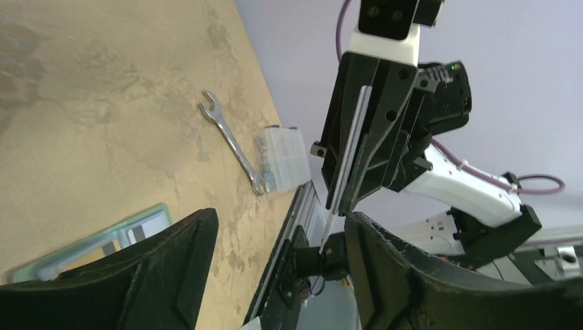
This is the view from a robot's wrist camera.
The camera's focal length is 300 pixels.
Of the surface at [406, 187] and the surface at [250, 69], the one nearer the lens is the surface at [406, 187].
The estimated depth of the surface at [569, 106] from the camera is 0.65 m.
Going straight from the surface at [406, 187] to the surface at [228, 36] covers 0.46 m.
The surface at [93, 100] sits 0.30 m from the camera.
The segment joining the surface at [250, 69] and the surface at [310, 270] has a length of 0.46 m.
